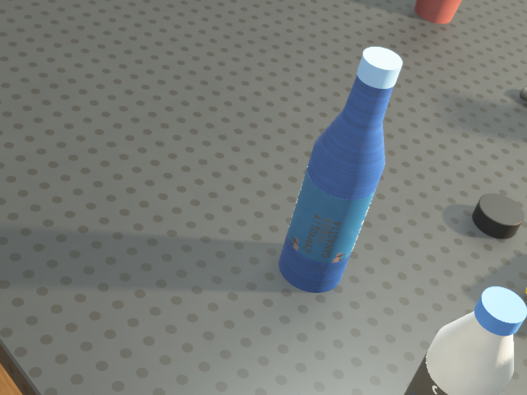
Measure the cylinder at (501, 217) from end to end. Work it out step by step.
Physical size ≈ 4.7 cm
Edge pixels: (477, 206), (519, 226)
Apparent size = √((519 - 477)² + (226 - 206)²) = 47 px
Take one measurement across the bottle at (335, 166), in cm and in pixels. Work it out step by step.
Physical size ≈ 5.8 cm
Edge pixels: (310, 158), (378, 180)
Apparent size = √((378 - 310)² + (180 - 158)²) = 71 px
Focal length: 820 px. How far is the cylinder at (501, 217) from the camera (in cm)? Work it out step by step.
Depth = focal length · physical size / apparent size = 820 · 4.7 / 47 = 82.0 cm
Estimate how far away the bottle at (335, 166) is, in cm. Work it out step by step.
Depth = focal length · physical size / apparent size = 820 · 5.8 / 71 = 67.0 cm
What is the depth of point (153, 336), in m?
0.66
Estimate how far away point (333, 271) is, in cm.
71.8
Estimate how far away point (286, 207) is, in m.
0.81
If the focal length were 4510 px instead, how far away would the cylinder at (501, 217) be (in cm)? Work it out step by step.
Depth = focal length · physical size / apparent size = 4510 · 4.7 / 47 = 451.0 cm
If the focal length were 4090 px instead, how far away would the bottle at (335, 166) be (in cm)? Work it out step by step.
Depth = focal length · physical size / apparent size = 4090 · 5.8 / 71 = 334.1 cm
